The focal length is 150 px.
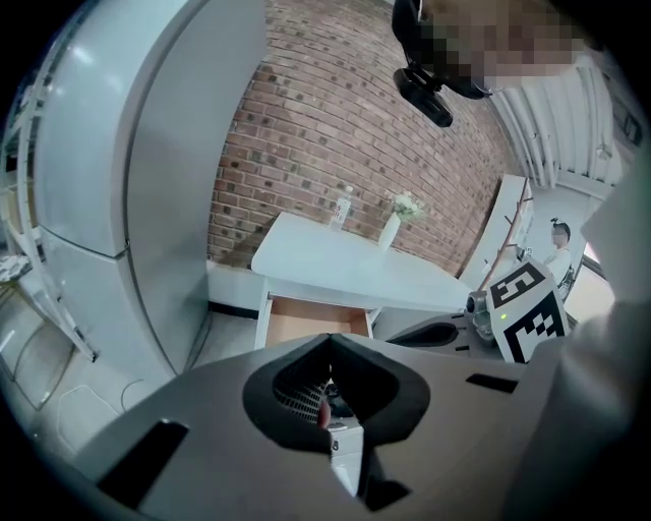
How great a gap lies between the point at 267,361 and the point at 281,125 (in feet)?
2.805

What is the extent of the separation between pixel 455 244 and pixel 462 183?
53.5 cm

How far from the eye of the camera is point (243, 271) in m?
0.818

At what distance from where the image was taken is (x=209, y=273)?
746 mm

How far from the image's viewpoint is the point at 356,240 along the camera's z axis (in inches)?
29.50

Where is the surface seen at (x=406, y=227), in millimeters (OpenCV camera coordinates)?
(534, -219, 951)

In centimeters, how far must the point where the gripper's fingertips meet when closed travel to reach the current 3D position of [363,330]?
36.0

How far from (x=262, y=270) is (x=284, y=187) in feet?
1.962

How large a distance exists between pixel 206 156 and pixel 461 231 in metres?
1.777

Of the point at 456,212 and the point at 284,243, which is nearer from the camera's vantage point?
the point at 284,243

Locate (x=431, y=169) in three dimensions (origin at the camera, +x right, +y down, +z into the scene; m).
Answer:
(0.687, -0.594, 0.802)

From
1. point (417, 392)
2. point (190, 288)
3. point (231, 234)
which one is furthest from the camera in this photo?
point (231, 234)

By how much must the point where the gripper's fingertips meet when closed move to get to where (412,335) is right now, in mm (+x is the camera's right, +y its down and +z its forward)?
(99, 40, 55)

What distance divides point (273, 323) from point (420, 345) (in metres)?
0.372

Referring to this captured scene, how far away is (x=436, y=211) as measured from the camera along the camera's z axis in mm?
949

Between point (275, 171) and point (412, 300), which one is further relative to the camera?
point (275, 171)

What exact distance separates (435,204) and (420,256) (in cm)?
41.5

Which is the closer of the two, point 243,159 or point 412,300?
point 412,300

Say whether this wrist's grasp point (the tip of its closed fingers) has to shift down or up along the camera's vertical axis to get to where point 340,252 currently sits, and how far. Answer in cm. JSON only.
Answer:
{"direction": "up", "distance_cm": 7.6}

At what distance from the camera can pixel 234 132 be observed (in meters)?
0.522

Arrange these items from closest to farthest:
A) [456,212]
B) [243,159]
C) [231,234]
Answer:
[243,159], [231,234], [456,212]

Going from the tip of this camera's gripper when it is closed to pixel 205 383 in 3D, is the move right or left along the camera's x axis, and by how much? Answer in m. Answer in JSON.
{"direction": "left", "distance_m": 0.058}

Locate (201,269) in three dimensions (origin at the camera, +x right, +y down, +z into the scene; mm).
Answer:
(-634, 47, 655)

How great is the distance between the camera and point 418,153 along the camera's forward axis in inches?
29.16

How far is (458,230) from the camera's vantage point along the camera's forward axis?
3.559ft

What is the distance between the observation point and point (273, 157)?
24.39 inches

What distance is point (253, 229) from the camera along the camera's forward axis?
75.0 cm
